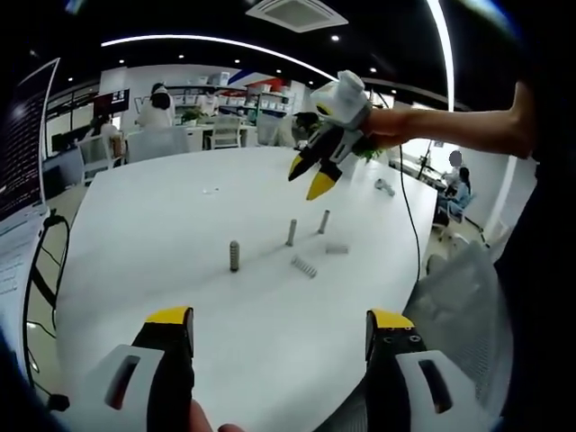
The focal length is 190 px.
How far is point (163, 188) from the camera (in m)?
0.54
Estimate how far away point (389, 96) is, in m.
4.26
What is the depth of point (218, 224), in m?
0.42
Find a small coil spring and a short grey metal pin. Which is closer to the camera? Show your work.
Small coil spring: at (299, 263), depth ≈ 35.0 cm
Short grey metal pin: at (327, 213), depth ≈ 42.5 cm
Depths: 35.0 < 42.5
Closer to the camera: small coil spring
